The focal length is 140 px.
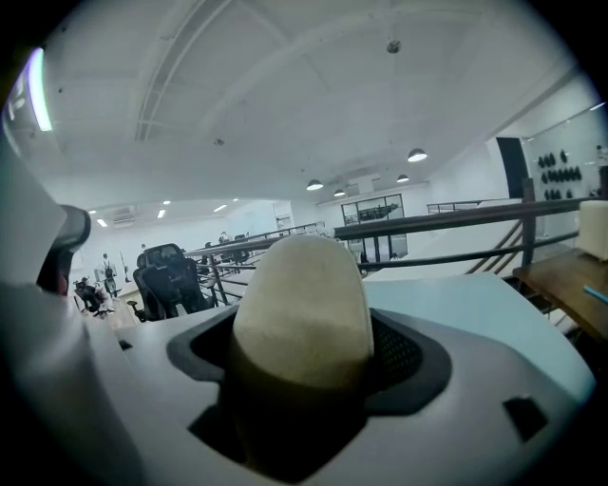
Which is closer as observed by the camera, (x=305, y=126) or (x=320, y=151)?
(x=305, y=126)

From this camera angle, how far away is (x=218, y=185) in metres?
3.017

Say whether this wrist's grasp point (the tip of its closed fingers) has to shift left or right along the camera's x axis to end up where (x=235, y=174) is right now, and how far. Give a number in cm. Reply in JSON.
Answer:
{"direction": "left", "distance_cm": 177.6}

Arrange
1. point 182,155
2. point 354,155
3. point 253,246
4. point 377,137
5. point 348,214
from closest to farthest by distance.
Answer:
1. point 253,246
2. point 182,155
3. point 377,137
4. point 354,155
5. point 348,214

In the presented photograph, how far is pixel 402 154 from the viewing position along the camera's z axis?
12.149ft

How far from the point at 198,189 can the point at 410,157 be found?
4.854m

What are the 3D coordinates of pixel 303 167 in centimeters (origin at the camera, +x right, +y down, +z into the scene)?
(-4.8, -242.0, 441.9)

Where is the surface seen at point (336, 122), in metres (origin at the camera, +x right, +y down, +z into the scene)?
(0.700, -2.609, 2.606)

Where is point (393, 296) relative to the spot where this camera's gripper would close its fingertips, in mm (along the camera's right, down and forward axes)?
(338, 154, 361)

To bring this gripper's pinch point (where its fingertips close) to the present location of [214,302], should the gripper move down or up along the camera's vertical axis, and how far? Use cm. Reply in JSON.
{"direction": "down", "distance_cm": 56.7}

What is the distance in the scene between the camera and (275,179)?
4303mm

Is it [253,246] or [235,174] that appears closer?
[253,246]

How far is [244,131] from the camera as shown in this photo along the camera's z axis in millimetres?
2498

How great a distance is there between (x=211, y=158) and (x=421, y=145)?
5.724 meters

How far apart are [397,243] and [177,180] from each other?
8323 mm

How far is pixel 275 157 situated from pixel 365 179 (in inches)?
132.51

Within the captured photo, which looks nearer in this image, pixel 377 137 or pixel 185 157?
pixel 185 157

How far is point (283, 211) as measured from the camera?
6.098 m

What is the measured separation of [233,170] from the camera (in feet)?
10.507

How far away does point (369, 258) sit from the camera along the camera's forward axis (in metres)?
6.778

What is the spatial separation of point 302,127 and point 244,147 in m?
1.468

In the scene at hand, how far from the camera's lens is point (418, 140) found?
115.04 inches

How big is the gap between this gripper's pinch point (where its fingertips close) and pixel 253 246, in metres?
1.102

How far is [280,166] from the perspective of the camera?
4.167m

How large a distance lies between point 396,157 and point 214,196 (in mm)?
5554

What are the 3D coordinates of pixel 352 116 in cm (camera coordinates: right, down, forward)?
(101.8, -265.8, 240.2)

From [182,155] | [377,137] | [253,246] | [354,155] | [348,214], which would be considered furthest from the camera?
[348,214]
